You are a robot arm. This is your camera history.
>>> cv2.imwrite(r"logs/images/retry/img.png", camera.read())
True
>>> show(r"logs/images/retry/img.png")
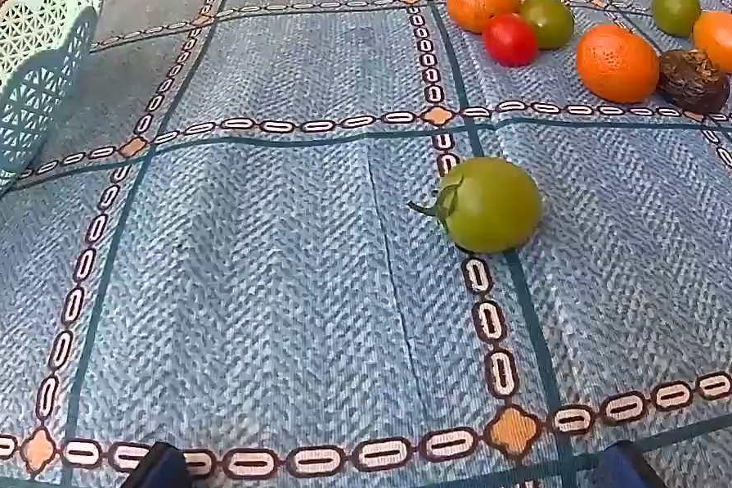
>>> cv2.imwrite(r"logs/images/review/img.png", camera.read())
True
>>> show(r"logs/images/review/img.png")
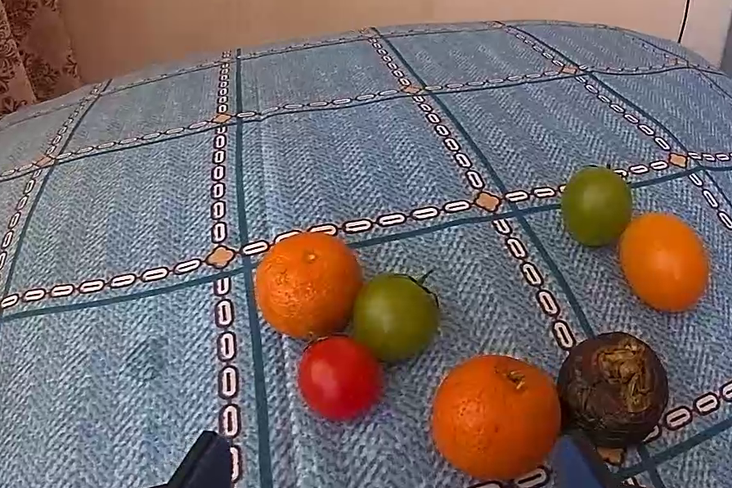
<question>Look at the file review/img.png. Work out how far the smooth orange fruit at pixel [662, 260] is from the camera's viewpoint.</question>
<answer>approximately 6.9 in</answer>
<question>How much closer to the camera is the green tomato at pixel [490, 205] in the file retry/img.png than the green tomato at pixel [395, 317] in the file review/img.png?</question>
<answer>1.3 in</answer>
